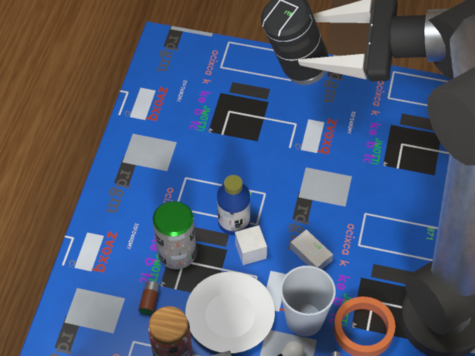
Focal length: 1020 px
Seen from the camera, the bottle at column 233, row 205 lies at a depth of 1.68 meters.
In camera coordinates, the battery at column 149, row 297 has a depth of 1.67 meters.
Between pixel column 94, row 136 and the jar at column 170, row 333, the lens is nearest to the jar at column 170, row 333.
Of pixel column 283, row 35 and pixel column 464, row 193, the more distant from the viewpoint is pixel column 283, row 35.
